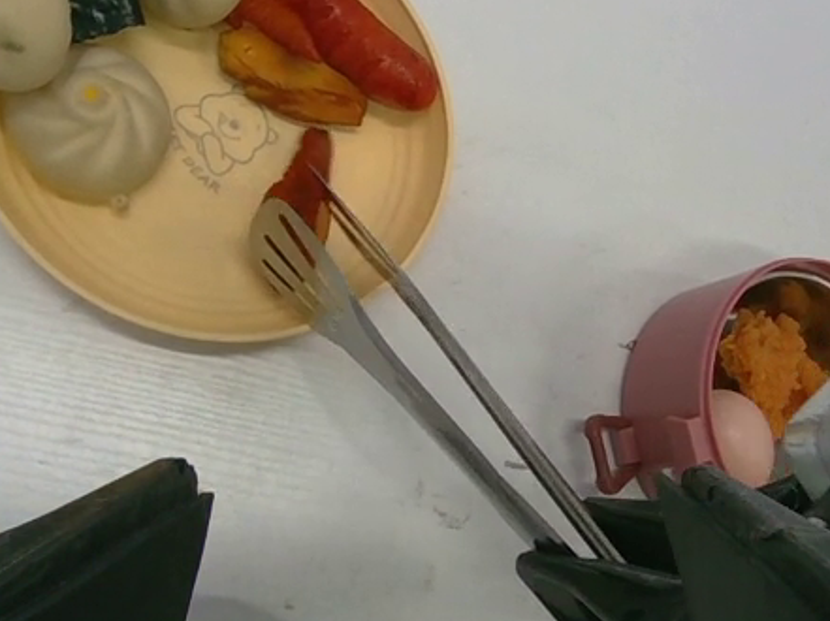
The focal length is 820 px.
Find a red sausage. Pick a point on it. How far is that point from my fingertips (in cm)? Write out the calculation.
Where the fingertips would meet: at (435, 479), depth ~ 14.9 cm
Red sausage: at (360, 46), depth ~ 35.1 cm
Ahead = object depth - fingertip depth = 35.1 - 14.9 = 20.2 cm
Right of the fingertips ~ -4.0 cm
Down from the fingertips ~ -16.4 cm
Straight-line distance = sqrt(ahead**2 + right**2 + down**2) = sqrt(20.2**2 + (-4.0)**2 + (-16.4)**2) = 26.3 cm
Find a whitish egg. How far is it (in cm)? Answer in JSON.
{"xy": [742, 433], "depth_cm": 39.8}
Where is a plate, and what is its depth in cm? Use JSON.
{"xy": [155, 262], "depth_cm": 33.5}
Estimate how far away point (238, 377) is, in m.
0.35
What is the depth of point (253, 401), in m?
0.35
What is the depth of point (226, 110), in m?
0.35
